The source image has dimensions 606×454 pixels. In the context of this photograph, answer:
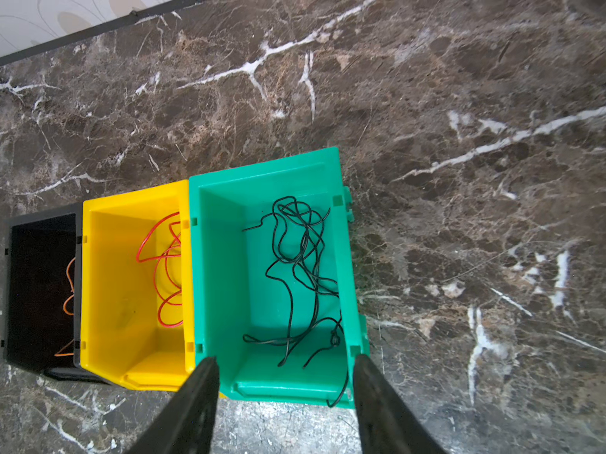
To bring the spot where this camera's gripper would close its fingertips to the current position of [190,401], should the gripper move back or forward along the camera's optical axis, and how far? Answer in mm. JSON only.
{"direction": "back", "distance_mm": 25}

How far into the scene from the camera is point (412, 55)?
0.241 metres

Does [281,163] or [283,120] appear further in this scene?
[283,120]

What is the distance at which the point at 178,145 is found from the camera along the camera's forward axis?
0.984 ft

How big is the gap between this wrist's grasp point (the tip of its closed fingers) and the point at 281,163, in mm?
126

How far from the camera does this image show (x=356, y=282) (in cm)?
23.8

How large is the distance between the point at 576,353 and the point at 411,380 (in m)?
0.113

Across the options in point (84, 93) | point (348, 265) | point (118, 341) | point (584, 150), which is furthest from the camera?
point (84, 93)

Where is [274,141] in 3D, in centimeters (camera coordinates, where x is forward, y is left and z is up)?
(26.9, 3.2, 8.5)

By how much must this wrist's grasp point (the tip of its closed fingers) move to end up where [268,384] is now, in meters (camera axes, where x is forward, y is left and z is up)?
(0.109, 0.021, -0.069)

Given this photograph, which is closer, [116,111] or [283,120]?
[283,120]

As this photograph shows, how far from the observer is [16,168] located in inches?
14.88

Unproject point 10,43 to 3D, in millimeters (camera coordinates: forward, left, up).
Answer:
(417, 528, 310)

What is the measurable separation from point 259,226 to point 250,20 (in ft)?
0.738

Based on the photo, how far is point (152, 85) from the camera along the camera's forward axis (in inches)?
12.49

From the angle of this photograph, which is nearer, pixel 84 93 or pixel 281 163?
pixel 281 163

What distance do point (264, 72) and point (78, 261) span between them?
25.9 centimetres

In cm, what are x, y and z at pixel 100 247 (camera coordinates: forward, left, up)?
(22.8, 19.3, -1.9)

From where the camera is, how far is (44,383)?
1.075 ft

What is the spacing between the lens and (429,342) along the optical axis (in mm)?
220

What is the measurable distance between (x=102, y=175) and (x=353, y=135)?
334 millimetres

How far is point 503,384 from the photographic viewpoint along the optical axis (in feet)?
0.676

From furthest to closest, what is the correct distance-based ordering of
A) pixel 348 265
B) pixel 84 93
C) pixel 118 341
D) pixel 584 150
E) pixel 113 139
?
pixel 84 93, pixel 113 139, pixel 118 341, pixel 584 150, pixel 348 265

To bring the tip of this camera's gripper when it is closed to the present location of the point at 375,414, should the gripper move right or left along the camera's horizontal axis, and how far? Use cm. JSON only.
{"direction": "right", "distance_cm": 2.9}

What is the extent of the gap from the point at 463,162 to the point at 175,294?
0.308 m

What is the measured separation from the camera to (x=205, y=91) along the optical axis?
29.6 cm

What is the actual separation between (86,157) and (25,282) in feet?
0.558
